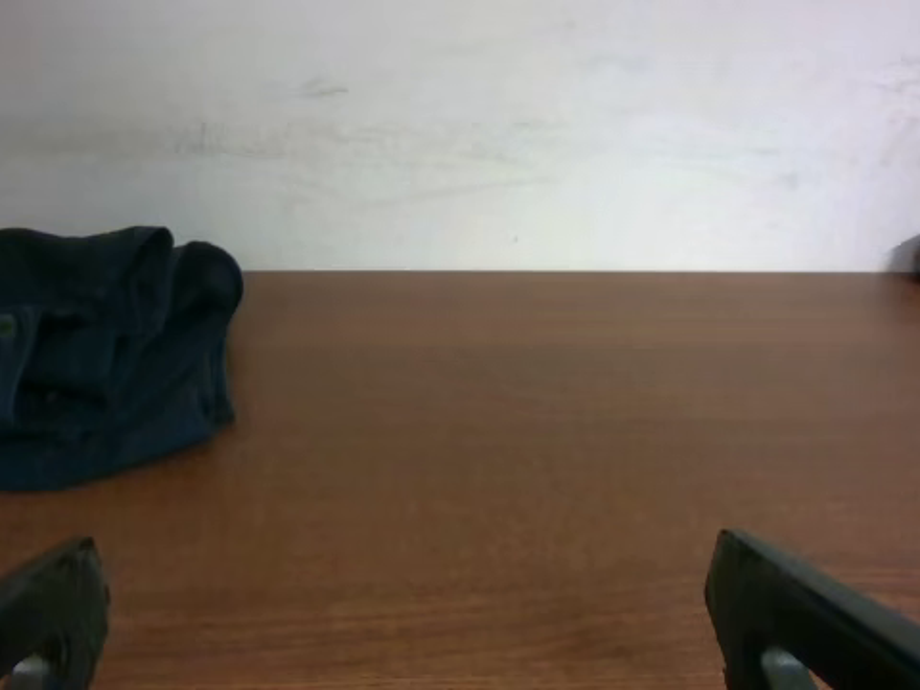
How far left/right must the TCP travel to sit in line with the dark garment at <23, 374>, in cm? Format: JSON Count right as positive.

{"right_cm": -22.2}

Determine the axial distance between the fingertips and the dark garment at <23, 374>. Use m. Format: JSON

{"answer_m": 0.239}

